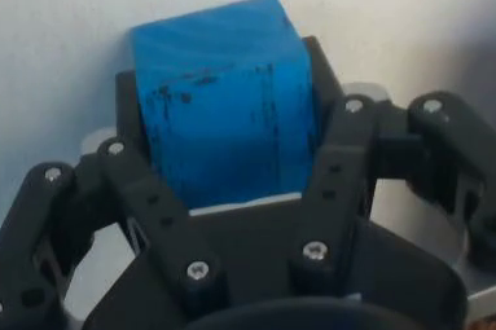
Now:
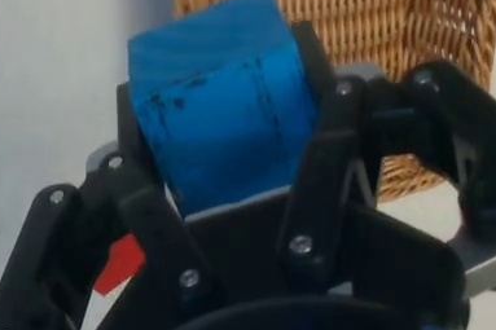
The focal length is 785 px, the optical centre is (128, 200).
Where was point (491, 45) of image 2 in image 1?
out of view
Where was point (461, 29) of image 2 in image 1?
out of view
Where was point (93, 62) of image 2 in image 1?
out of view
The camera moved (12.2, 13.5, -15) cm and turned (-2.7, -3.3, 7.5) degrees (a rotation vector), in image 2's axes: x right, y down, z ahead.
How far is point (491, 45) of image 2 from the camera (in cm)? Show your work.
Match in image 1: out of view, so can't triangulate
Depth ~ 46.3 cm
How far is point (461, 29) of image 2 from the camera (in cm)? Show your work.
Match in image 1: out of view, so can't triangulate
Depth ~ 46.5 cm
